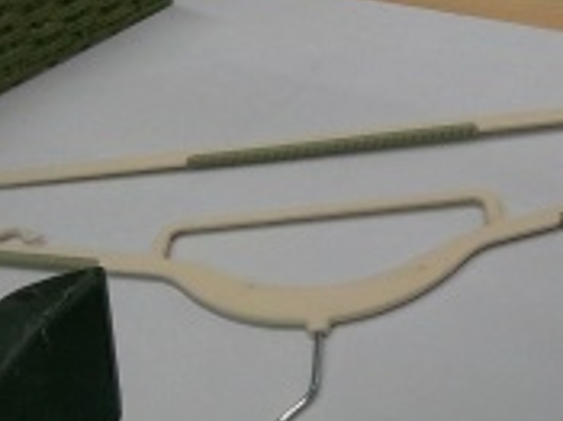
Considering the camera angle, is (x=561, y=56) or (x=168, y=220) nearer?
(x=168, y=220)

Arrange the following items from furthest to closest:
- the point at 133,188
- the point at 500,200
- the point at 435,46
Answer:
1. the point at 435,46
2. the point at 133,188
3. the point at 500,200

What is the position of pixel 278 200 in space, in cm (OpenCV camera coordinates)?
(0.0, -0.4, 33.6)

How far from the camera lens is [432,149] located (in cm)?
34.4

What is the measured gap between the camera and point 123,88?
1.529ft

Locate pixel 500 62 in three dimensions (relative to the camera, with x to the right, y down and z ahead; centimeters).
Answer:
(12.7, -8.6, 39.8)

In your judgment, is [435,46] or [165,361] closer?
[165,361]

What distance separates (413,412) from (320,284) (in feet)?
0.243

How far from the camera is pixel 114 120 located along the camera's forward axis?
43.2 centimetres

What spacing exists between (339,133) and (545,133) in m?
0.106

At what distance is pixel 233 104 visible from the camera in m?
0.421

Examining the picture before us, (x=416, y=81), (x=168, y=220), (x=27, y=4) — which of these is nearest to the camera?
(x=168, y=220)

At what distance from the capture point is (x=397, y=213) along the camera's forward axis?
1.019 feet

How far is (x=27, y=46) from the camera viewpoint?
1.612 ft

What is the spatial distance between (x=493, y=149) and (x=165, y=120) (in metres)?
0.191

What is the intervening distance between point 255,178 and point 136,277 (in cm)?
8.0

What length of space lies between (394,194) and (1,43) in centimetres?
29.6

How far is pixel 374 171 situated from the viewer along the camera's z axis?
339 millimetres

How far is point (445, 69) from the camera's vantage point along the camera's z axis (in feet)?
1.324

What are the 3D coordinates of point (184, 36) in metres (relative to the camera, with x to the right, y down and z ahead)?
(-0.066, -0.122, 0.513)

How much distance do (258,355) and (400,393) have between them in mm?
57

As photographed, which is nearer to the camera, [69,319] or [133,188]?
[69,319]

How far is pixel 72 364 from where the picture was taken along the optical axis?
0.085 metres
